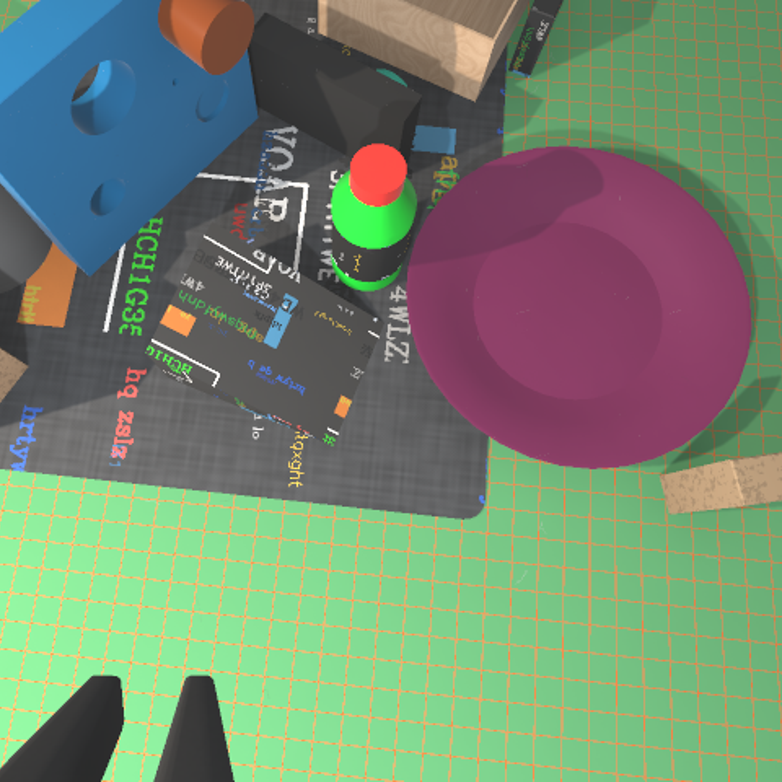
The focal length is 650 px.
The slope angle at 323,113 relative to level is 90 degrees.
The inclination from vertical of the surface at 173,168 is 0 degrees.
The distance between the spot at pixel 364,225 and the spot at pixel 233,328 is 10.0 centimetres.
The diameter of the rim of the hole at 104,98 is 4.3 centimetres.
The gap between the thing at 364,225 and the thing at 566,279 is 0.4 centimetres.
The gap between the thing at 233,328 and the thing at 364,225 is 1.5 centimetres.
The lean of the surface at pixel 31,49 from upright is 90 degrees.
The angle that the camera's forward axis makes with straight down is 15 degrees.
